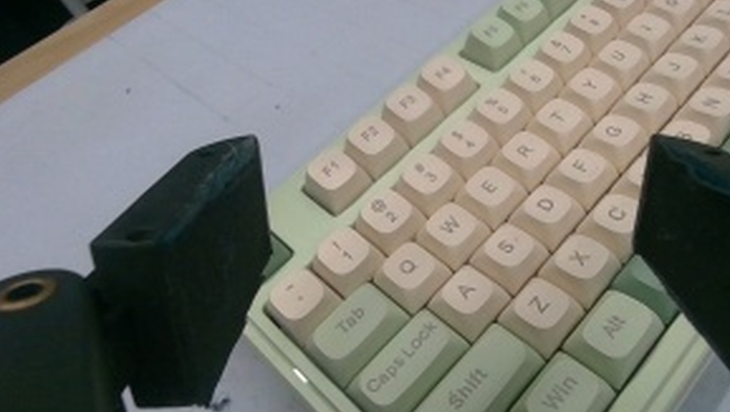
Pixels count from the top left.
(1) Where along the depth axis is the point at [354, 39], counting from the camera?
a) 9.0 centimeters b) 30.3 centimeters c) 16.5 centimeters d) 55.5 centimeters
Solution: b)
(2) Depth to the point at [13, 299], please.
a) 7.7 centimeters b) 4.6 centimeters
Solution: a)
(3) I want the one farther from the camera, the point at [564, 365] or the point at [215, 256].
a) the point at [215, 256] b) the point at [564, 365]
Solution: b)
(4) Say whether the point at [253, 241] sits closer to the lens than the point at [175, 251] does.
a) No b) Yes
Solution: a)
(5) distance camera the point at [150, 6]
a) 42.5 centimeters b) 72.9 centimeters
Solution: a)
(6) What is the distance between the point at [564, 365] and the point at [13, 299], measured point to point?
a) 11.7 centimeters b) 21.9 centimeters
Solution: a)
(7) I want to know how far the point at [150, 6] is from the point at [175, 251].
a) 20.7 centimeters b) 10.7 centimeters c) 40.3 centimeters
Solution: c)
